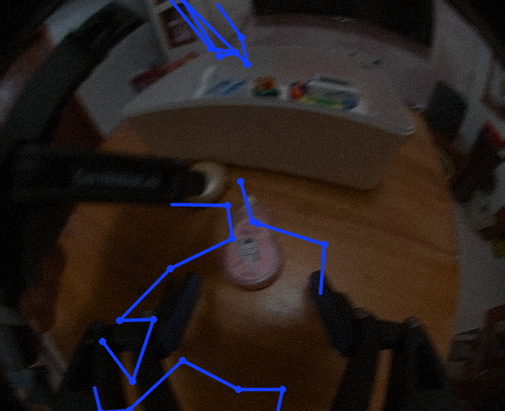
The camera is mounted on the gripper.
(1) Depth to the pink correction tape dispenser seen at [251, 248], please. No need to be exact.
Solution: 14 centimeters
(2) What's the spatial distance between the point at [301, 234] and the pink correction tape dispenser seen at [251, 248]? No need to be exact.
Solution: 5 centimeters
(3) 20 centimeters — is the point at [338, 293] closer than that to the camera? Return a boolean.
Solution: true
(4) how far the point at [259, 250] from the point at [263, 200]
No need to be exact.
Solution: 6 centimeters
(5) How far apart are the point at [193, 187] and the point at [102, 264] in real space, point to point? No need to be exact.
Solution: 16 centimeters
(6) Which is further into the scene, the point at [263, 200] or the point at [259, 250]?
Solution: the point at [263, 200]
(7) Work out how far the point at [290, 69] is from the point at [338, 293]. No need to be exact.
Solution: 35 centimeters
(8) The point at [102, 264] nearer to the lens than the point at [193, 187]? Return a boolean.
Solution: false
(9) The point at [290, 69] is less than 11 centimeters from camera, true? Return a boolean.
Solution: false
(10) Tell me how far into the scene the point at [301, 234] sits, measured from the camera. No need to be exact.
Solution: 16 centimeters
